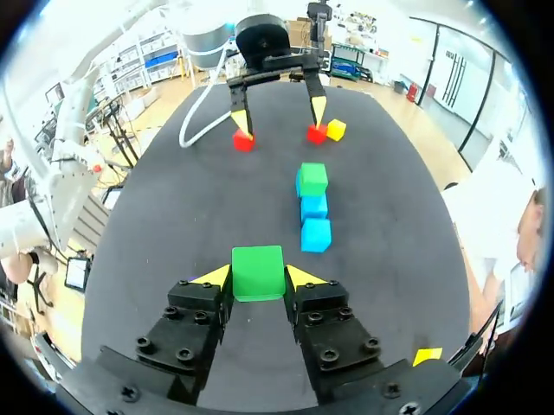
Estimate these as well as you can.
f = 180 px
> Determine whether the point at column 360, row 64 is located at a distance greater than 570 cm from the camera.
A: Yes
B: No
B
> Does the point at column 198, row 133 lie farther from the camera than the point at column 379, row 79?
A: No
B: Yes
A
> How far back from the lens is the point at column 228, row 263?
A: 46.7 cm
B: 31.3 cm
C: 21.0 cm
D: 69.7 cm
C
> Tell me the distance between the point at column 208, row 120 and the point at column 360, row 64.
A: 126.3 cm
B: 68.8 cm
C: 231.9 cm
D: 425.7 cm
D
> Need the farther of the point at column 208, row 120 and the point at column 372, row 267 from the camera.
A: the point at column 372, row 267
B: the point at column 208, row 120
B
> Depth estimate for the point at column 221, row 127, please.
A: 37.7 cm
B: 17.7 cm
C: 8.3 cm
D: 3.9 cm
A
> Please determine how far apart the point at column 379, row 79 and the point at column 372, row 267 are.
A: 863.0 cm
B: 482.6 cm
B
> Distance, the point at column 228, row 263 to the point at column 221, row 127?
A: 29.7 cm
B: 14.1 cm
A
